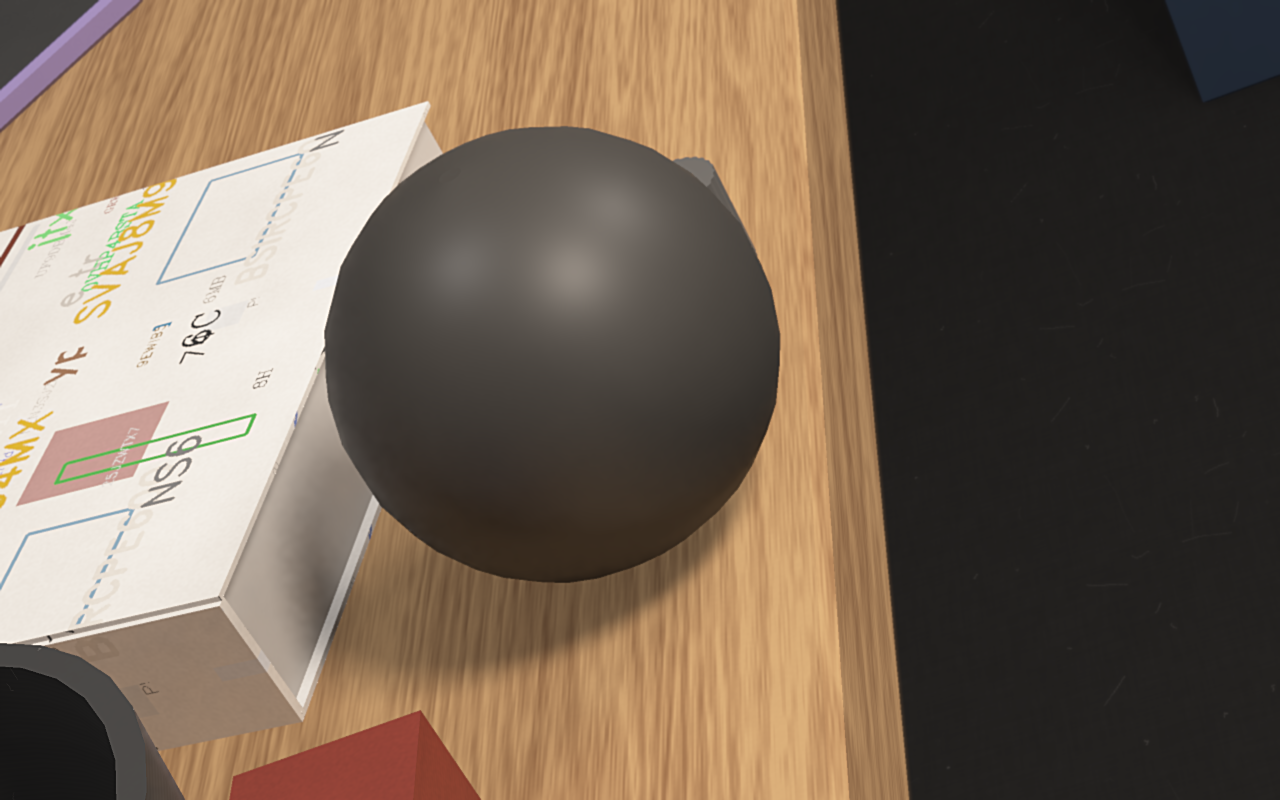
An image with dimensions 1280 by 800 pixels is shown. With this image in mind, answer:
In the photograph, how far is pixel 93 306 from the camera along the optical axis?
475 millimetres

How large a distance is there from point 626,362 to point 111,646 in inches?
3.89

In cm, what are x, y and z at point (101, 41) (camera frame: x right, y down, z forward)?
(-13.7, -9.1, 65.5)

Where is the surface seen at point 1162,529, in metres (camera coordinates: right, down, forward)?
(0.346, 0.086, 1.711)

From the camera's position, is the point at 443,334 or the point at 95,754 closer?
the point at 95,754

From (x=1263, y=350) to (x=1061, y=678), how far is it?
12.46 inches

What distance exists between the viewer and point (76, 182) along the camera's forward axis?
0.593 metres

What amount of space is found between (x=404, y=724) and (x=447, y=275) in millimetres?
61

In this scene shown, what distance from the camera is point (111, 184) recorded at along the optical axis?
0.583 meters

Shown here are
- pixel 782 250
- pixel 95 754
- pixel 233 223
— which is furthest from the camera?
pixel 233 223

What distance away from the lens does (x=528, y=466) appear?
1.148 ft

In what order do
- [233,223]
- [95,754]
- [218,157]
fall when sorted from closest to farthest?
[95,754]
[233,223]
[218,157]

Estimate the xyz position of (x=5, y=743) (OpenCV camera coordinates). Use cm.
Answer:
(-6.3, 3.4, 25.8)

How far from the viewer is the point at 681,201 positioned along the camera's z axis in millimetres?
361

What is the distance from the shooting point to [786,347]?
0.416 m

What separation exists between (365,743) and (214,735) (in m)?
0.071

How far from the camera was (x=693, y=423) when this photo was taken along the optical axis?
35.5 centimetres

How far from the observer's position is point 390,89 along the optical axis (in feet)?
1.831

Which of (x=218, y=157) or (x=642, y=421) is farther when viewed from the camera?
(x=218, y=157)

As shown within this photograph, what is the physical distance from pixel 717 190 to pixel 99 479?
113mm

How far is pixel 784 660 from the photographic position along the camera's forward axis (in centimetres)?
35.7

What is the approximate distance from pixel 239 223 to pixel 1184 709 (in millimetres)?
1196

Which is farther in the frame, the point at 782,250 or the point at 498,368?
the point at 782,250
